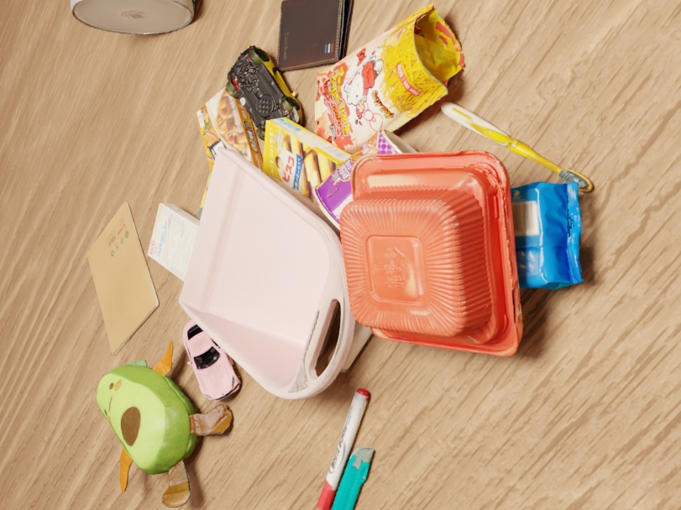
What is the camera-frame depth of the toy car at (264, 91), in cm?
100.5
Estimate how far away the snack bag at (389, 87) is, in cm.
85.9
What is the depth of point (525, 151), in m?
0.73
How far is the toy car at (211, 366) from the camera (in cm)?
102.3
